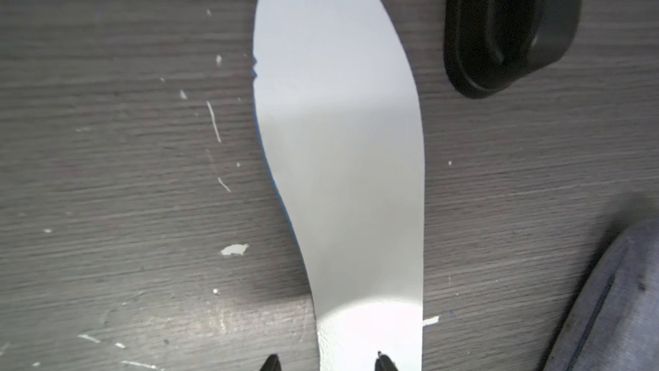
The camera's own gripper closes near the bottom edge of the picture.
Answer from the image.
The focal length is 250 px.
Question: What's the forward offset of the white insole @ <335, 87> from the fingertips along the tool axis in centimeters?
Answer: 5.9 cm.

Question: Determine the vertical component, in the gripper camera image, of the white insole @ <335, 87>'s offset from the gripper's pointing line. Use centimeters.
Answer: Up: 8.8 cm.

